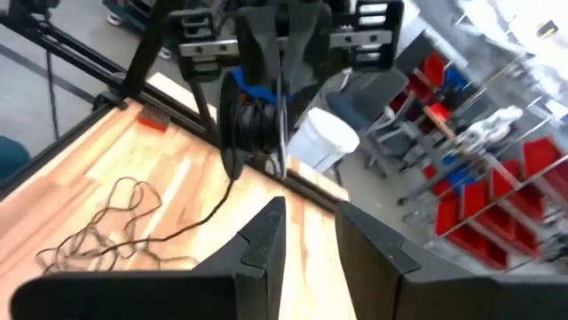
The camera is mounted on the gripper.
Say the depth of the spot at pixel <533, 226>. ~288.1 centimetres.
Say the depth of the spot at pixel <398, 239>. ~7.3 centimetres.
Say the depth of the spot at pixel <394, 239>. ~7.3 centimetres.
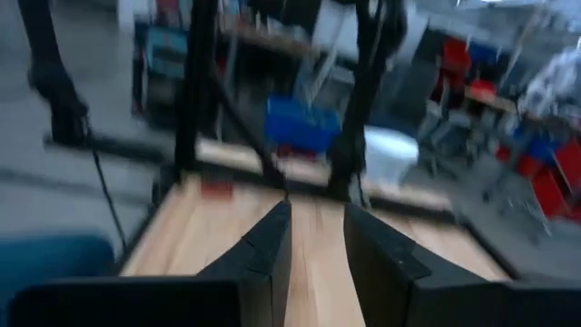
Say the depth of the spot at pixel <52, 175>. ~165.2 centimetres.
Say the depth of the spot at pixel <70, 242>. ~52.7 centimetres.
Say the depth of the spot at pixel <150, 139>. ~232.7 centimetres.
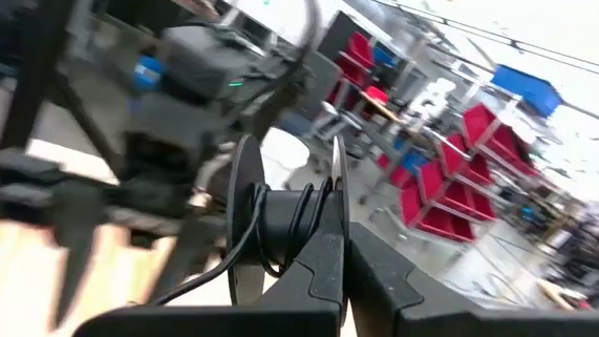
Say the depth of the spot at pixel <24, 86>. ~49.1 centimetres.
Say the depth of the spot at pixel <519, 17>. ~405.9 centimetres.
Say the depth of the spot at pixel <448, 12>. ~477.0 centimetres.
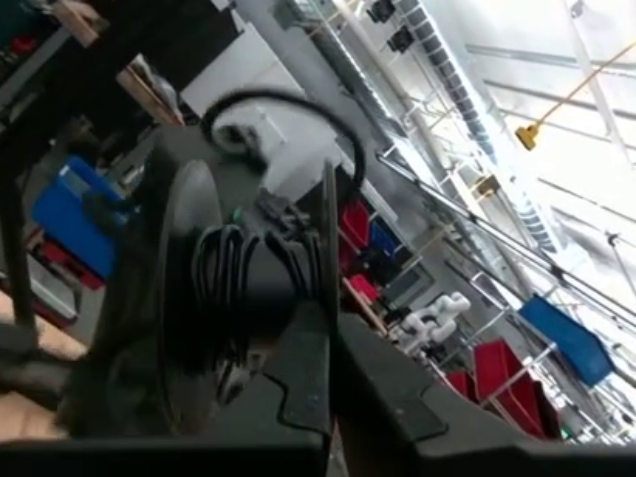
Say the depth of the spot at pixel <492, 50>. ~414.1 centimetres.
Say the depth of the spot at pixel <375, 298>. ~461.5 centimetres.
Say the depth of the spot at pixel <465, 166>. ~510.0 centimetres.
